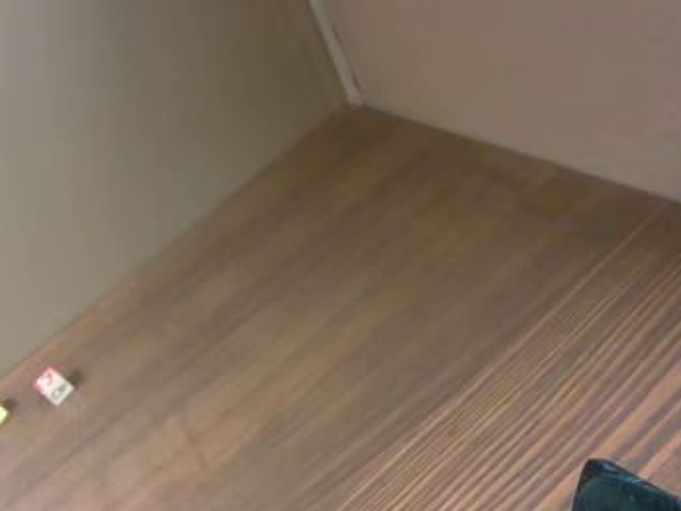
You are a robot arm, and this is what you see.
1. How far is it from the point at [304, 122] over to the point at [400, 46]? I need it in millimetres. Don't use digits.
two hundred thirteen millimetres
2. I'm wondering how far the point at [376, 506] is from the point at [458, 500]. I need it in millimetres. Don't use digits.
sixty-five millimetres
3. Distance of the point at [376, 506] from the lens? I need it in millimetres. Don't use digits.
five hundred twelve millimetres
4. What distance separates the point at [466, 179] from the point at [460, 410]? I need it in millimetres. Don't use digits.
three hundred six millimetres
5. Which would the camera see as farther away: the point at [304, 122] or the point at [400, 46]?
the point at [304, 122]
